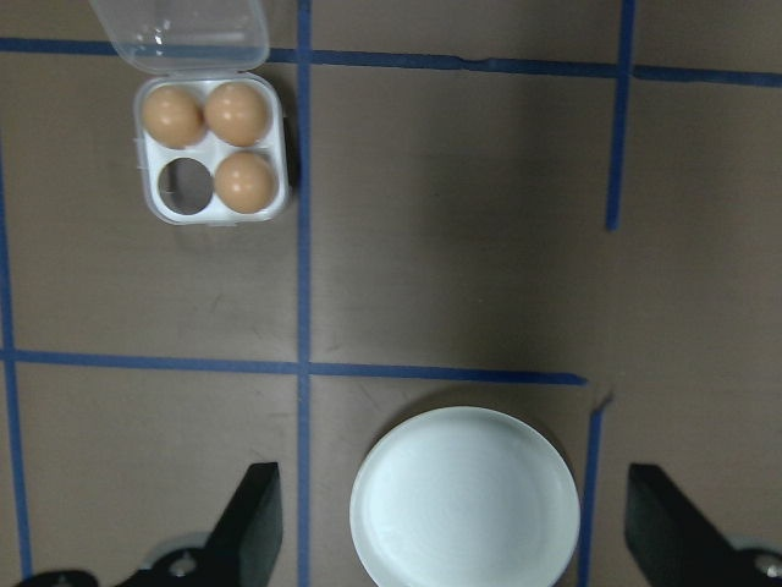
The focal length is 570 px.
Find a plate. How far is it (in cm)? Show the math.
Pixel: (466, 498)
Edges: (351, 496), (577, 496)
Span in the image = 577 - 351 = 226 px
Actual span ≈ 18.1 cm
Depth = focal length × actual span / span in the image = 570 × 18.1 / 226 = 45.7 cm
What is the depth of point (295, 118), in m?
0.428
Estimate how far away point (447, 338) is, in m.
0.452
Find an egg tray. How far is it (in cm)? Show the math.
Pixel: (210, 149)
Edges: (206, 79), (216, 224)
Span in the image = √((216 - 206)² + (224 - 79)²) = 145 px
Actual span ≈ 10.1 cm
Depth = focal length × actual span / span in the image = 570 × 10.1 / 145 = 39.7 cm
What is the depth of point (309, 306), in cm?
44.9
